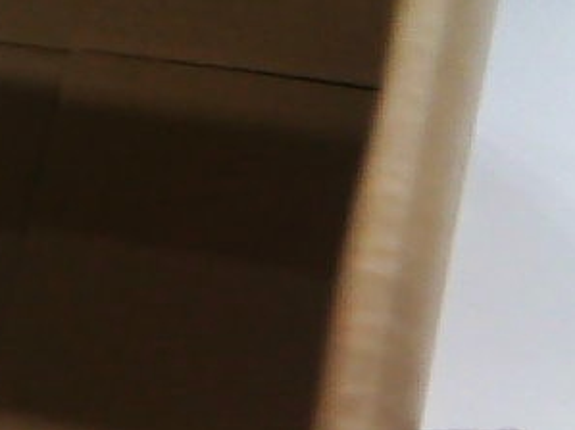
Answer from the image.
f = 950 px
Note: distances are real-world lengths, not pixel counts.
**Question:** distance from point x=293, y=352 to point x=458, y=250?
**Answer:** Roughly 7.6cm.

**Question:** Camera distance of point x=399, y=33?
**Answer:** Roughly 9.2cm.

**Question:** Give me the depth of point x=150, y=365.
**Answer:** Roughly 33.6cm.

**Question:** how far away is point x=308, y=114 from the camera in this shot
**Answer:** Roughly 35.3cm.

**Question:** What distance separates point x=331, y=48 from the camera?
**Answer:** Roughly 31.6cm.

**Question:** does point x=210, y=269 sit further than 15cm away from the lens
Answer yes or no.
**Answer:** Yes.

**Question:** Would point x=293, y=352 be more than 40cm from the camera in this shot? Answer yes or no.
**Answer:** No.

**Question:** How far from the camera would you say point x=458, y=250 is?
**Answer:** Roughly 36.0cm.

